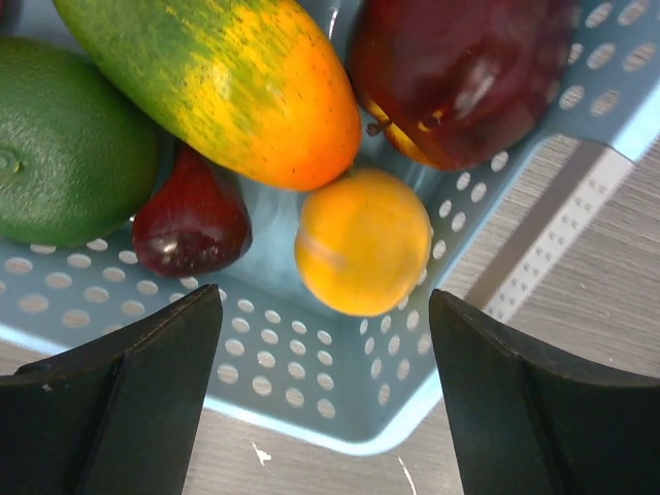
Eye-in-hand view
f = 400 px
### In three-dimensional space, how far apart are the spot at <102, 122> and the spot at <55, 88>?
1.6cm

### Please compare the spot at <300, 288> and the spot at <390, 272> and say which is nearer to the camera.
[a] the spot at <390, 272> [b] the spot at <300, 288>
a

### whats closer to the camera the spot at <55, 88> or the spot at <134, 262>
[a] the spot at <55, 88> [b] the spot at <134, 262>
a

